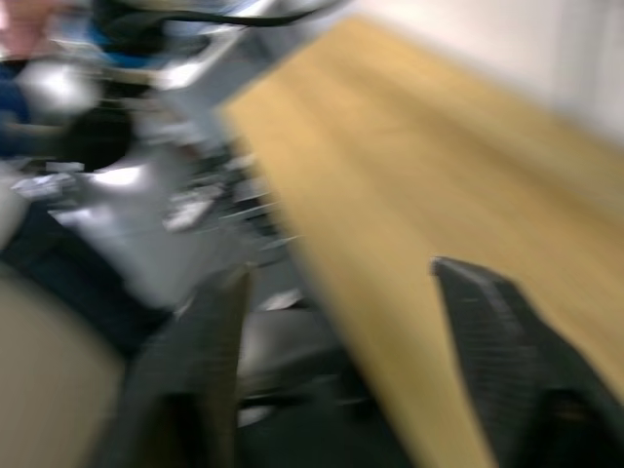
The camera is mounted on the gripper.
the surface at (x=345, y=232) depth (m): 0.423
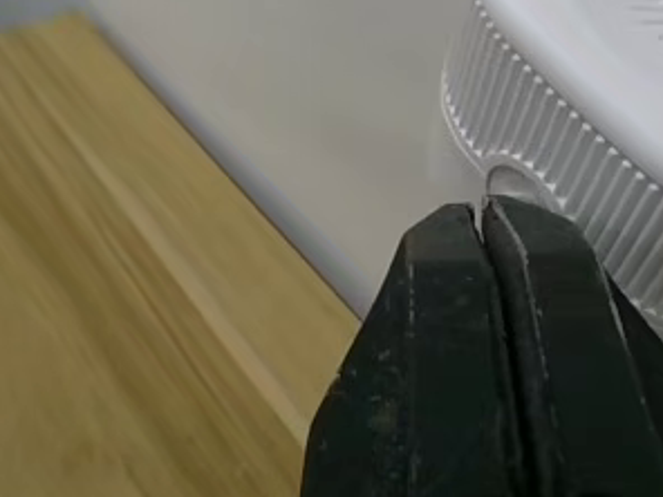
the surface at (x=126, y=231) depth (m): 0.451
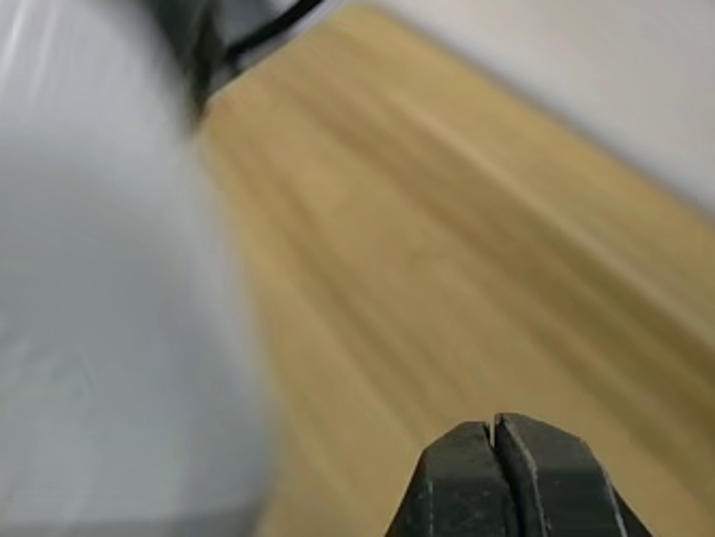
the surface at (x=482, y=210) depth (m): 0.507
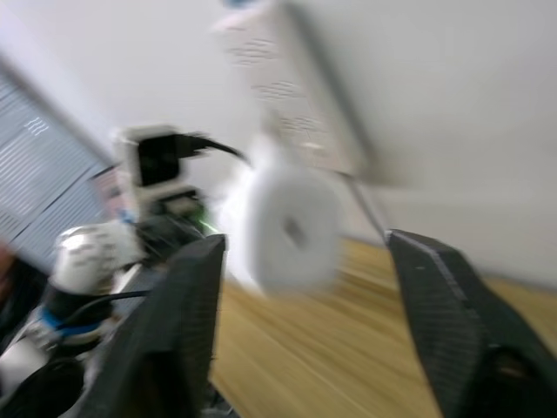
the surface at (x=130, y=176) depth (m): 0.245
